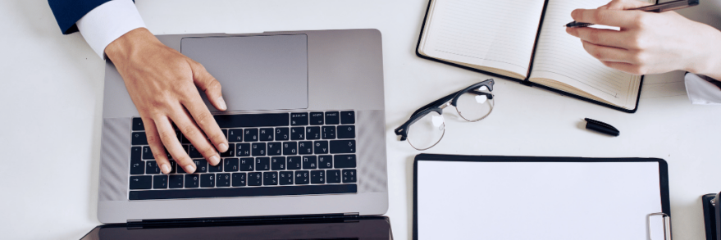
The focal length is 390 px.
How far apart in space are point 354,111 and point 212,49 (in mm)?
301

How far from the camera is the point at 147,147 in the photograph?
28.5 inches

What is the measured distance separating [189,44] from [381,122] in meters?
0.40

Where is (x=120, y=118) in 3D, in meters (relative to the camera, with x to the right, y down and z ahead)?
(-0.44, 0.00, 0.75)

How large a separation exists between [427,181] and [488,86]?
0.68ft

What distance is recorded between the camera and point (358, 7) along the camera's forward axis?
2.63ft

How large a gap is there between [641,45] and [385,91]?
43 cm

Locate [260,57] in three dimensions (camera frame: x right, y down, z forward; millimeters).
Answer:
(-187, -117, 749)

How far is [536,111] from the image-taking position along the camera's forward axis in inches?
28.8

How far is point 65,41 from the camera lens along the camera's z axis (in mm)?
811

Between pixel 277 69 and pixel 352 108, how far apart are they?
0.16 metres

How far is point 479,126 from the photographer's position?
2.39 ft

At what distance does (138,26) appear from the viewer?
78 cm

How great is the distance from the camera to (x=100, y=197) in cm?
72

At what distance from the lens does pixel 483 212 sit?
0.68m

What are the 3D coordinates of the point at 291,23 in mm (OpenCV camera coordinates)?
(-138, -196, 802)

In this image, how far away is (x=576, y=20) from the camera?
619 mm

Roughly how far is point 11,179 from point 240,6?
537 mm
